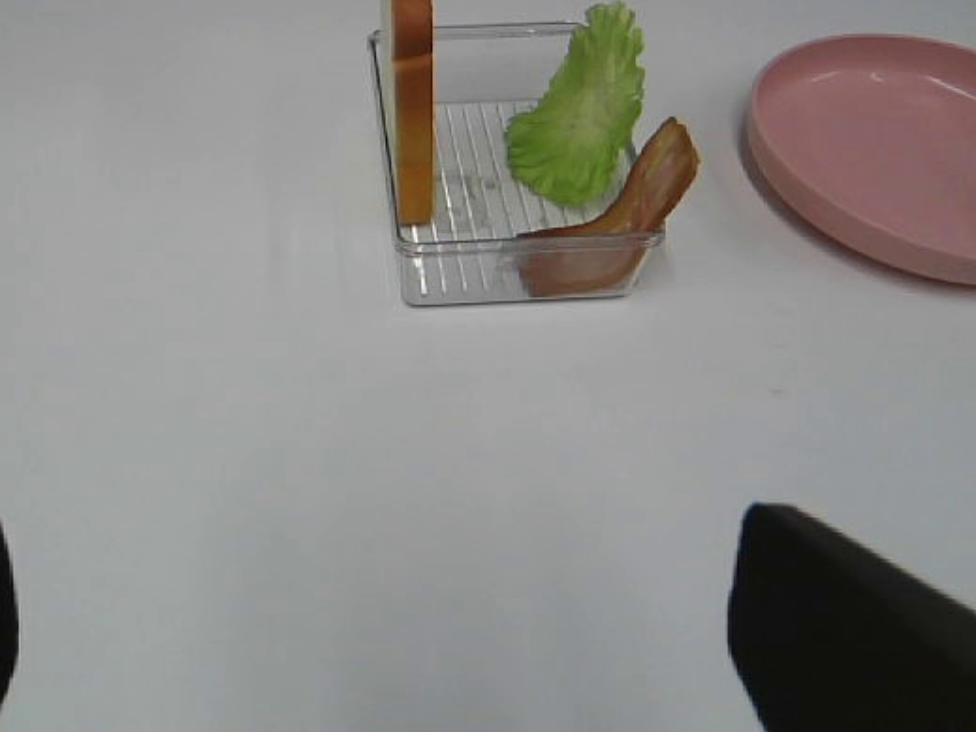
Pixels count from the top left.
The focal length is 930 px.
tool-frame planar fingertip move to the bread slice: 0.9 in right and 2.2 in up
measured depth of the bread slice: 17.5 in
